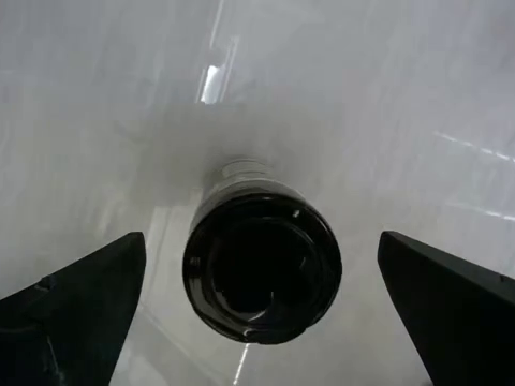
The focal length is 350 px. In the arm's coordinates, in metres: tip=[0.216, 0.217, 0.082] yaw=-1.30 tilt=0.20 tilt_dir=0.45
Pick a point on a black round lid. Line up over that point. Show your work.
Black round lid: pixel (262, 271)
Spot straight below the gripper: (272, 251)
Offset right in the image ≈ -0.004 m
Offset up in the image ≈ 0.001 m
Image right, in the arm's axes = (cos(yaw), sin(yaw)) = (cos(-1.30), sin(-1.30)) = (0.267, -0.964)
Image up, in the arm's axes = (-sin(yaw), cos(yaw)) = (0.964, 0.267)
Move = offset right * image right + offset up * image up = -0.004 * (0.267, -0.964) + 0.001 * (0.964, 0.267) = (0.000, 0.004) m
Goal = tip + move = (0.216, 0.217) + (0.000, 0.004) = (0.216, 0.221) m
Distance to move = sqrt(0.000^2 + 0.004^2) = 0.004 m
Lined up before moving (within 0.02 m)? 0.004 < 0.02, so yes
